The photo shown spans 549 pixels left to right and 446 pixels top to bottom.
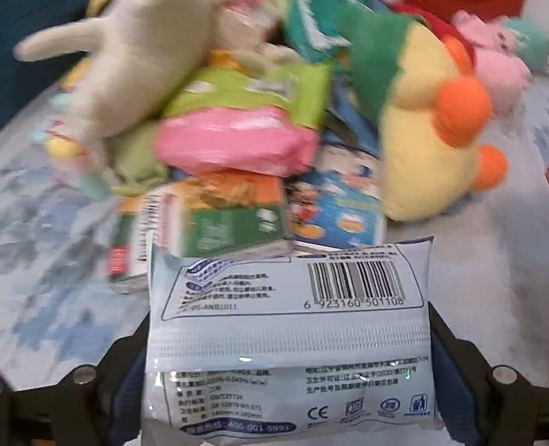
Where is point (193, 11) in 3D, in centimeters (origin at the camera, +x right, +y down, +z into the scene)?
(-7.3, -18.2, 25.8)

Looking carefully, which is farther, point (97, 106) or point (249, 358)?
point (97, 106)

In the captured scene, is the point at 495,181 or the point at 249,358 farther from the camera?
the point at 495,181

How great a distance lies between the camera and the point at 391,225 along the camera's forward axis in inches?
11.08

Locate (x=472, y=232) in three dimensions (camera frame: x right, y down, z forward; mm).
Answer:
(173, 10, 272)

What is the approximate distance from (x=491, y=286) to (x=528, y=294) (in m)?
0.038

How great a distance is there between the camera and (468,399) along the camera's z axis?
64 mm

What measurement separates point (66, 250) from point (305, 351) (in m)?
0.302

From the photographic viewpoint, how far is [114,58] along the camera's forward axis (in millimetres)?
242

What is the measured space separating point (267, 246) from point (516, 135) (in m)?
0.333

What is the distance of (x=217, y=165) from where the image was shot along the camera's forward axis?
26.5 centimetres

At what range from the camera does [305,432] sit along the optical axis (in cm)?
8.2

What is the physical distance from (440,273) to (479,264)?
3.9 cm

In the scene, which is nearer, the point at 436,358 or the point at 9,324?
the point at 436,358

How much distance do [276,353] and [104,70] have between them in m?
0.263

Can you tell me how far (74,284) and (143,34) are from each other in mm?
222

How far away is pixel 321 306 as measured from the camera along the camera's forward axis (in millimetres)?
89

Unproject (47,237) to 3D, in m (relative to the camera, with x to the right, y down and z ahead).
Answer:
(-0.236, 0.018, 0.308)

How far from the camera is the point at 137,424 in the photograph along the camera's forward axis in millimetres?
73

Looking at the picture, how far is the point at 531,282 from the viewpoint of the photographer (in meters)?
0.237

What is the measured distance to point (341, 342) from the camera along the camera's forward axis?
0.271 ft
